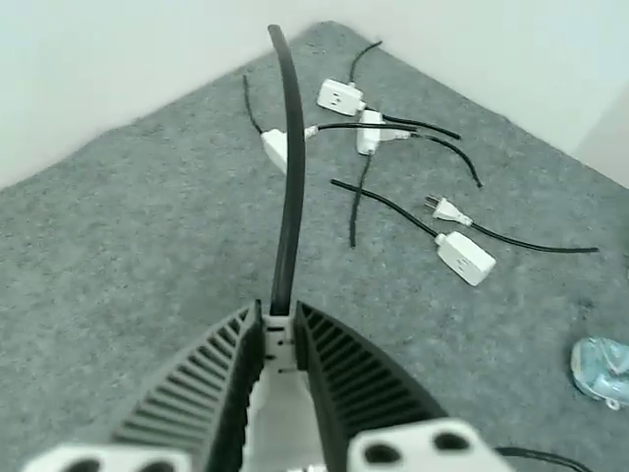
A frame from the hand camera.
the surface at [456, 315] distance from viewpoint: 374 mm
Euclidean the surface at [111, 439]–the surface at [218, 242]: 317 mm
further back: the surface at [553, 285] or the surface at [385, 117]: the surface at [385, 117]
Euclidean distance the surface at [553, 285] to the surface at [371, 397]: 367 mm
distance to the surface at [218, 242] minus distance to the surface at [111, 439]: 312 mm
